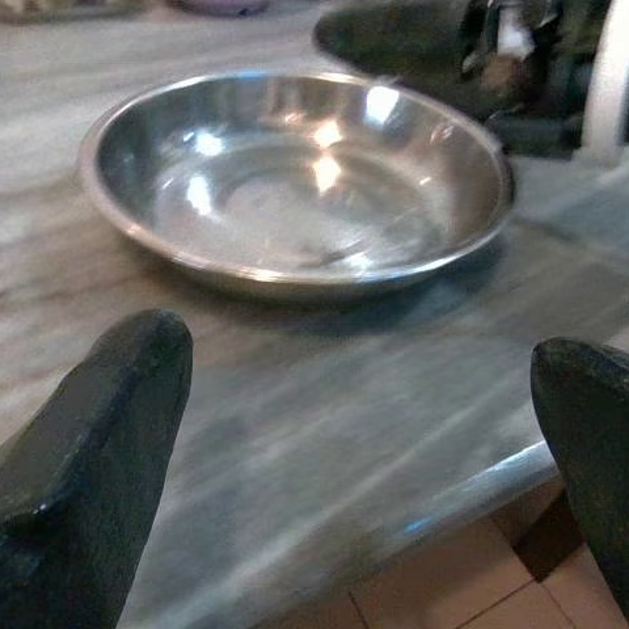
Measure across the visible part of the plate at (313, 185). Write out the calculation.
Physical size ≈ 14.5 cm
Edges: (80, 176), (513, 194)
Apparent size = √((513 − 80)² + (194 − 176)²) = 433 px
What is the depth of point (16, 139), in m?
0.222
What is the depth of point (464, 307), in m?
0.173
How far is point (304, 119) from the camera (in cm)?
24.2
